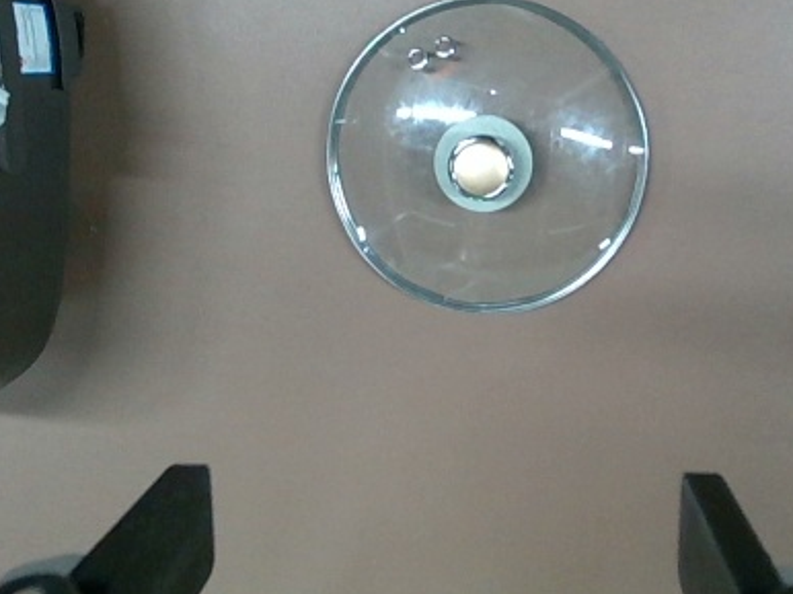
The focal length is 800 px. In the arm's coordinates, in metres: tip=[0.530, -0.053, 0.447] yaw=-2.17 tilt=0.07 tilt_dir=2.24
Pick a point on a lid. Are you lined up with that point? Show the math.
Lid: at (487, 159)
Where the gripper would land: (495, 211)
Error right in the image ≈ -0.004 m
Error up in the image ≈ 0.040 m
Image right, in the arm's axes = (cos(yaw), sin(yaw)) = (cos(-2.17), sin(-2.17)) = (-0.564, -0.826)
Image up, in the arm's axes = (-sin(yaw), cos(yaw)) = (0.826, -0.564)
Move = error right × image right + error up × image up = -0.004 × (-0.564, -0.826) + 0.040 × (0.826, -0.564) = (0.035, -0.019) m
Target = tip + move = (0.530, -0.053) + (0.035, -0.019) = (0.565, -0.072) m
Distance to move = √(0.035² + (-0.019)²) = 0.040 m
Lined up (within 0.02 m)? 0.040 ≥ 0.02, so no
